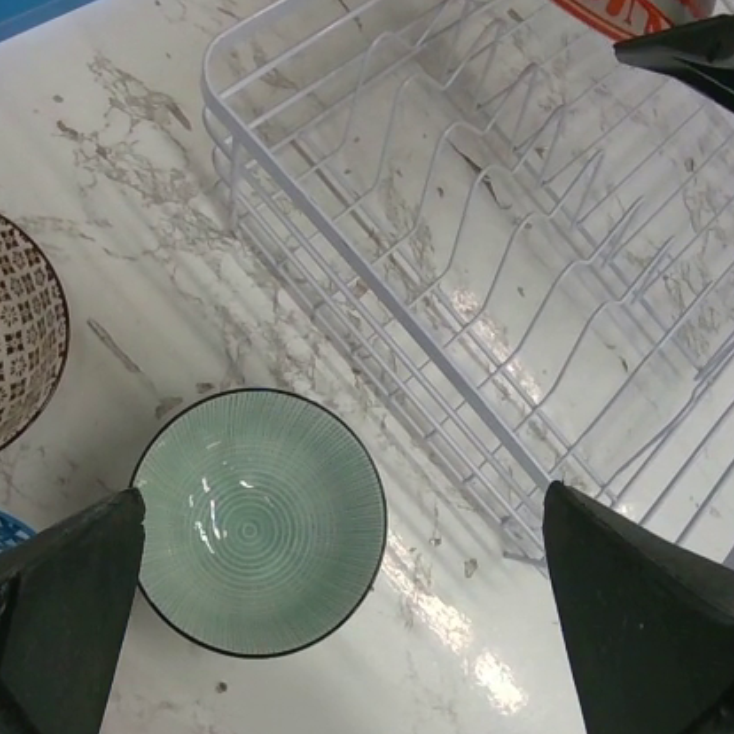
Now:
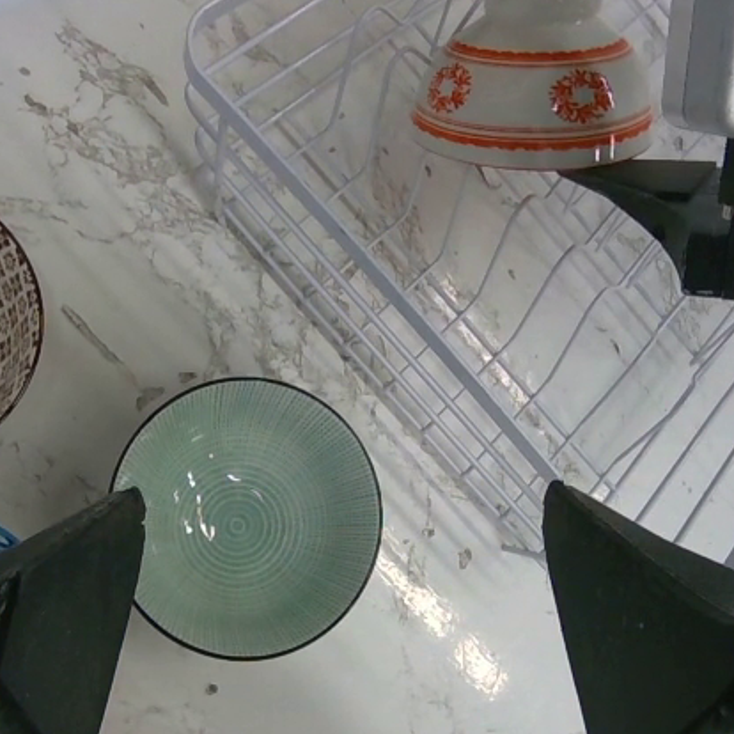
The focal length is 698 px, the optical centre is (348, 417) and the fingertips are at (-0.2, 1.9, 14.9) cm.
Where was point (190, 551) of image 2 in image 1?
[203, 554]
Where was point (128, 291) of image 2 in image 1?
[150, 306]
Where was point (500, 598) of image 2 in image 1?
[503, 606]
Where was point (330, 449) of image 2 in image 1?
[339, 458]
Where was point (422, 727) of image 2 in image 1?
[426, 731]
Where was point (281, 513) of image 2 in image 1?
[291, 519]
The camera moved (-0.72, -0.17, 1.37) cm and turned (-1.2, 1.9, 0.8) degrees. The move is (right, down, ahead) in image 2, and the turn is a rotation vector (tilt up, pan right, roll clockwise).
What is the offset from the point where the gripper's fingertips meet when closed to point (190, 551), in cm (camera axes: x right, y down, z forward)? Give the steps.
In image 1: (203, 554)
Lens distortion: small
Corrected for the turn = (203, 554) rotated by (1.2, -1.9, -0.8) degrees = (181, 542)
Shift in x = 181 - 190 = -9 px, too small to triangulate
Estimated depth ~ 31.2 cm
Right of the camera = (x - centre x) * depth / focal length = (190 - 348) * 31.2 / 698 = -7.1 cm
Down from the camera = (y - centre y) * depth / focal length = (551 - 417) * 31.2 / 698 = 6.0 cm
From the fingertips = (right, down, depth) - fingertips = (-7.1, 6.0, 31.2) - (-0.2, 1.9, 14.9) = (-6.9, 4.1, 16.3) cm
Between the fingers? no
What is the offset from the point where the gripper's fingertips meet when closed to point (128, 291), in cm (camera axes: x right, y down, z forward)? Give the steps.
In image 1: (150, 306)
Lens distortion: small
Corrected for the turn = (150, 306) rotated by (1.2, -1.9, -0.8) degrees = (122, 293)
Shift in x = 122 - 128 = -6 px, too small to triangulate
Estimated depth ~ 33.4 cm
Right of the camera = (x - centre x) * depth / focal length = (128 - 348) * 33.4 / 698 = -10.5 cm
Down from the camera = (y - centre y) * depth / focal length = (291 - 417) * 33.4 / 698 = -6.0 cm
From the fingertips = (right, down, depth) - fingertips = (-10.5, -6.0, 33.4) - (-0.2, 1.9, 14.9) = (-10.3, -7.9, 18.5) cm
Between the fingers? no
